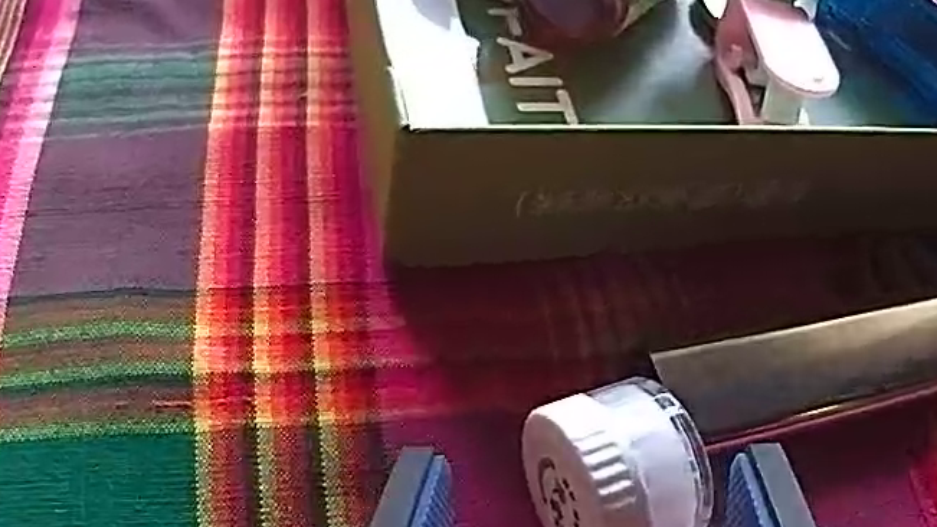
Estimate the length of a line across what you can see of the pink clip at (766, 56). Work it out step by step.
Actual size ≈ 2.6 cm
Edges: (717, 80), (817, 32)
Apparent size = √((817 − 717)² + (80 − 32)²) = 111 px
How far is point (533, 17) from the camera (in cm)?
20.4
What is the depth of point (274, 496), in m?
0.128
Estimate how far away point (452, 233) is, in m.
0.152
